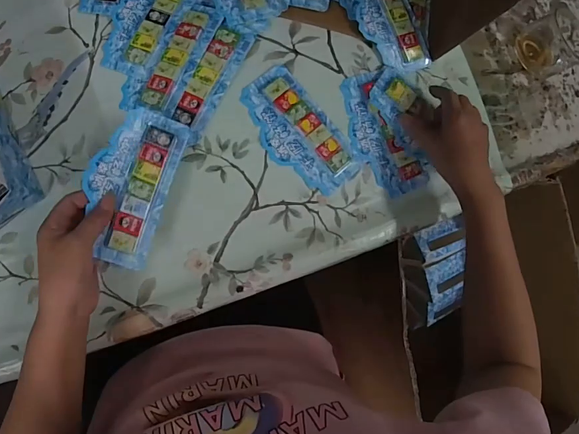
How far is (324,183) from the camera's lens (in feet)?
1.445

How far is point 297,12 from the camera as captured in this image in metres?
0.441

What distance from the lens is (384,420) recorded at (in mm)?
236

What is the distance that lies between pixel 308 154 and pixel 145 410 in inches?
11.91

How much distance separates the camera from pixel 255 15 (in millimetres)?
412

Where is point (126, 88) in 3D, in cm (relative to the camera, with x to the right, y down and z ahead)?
(-17.1, -14.3, 40.0)

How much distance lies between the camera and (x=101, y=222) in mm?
335

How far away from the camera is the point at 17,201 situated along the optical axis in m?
0.318

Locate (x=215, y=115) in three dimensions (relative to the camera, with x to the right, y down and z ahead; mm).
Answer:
(-75, -108, 416)

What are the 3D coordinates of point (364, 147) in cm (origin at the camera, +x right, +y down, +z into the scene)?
(8.5, -7.9, 45.5)

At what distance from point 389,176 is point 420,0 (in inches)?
9.48

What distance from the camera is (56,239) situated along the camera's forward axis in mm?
299

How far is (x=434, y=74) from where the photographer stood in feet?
1.578

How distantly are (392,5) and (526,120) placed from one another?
0.262 meters

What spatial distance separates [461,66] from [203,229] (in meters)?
0.402

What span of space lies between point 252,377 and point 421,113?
0.347 meters

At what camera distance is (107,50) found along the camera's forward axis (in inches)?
15.54
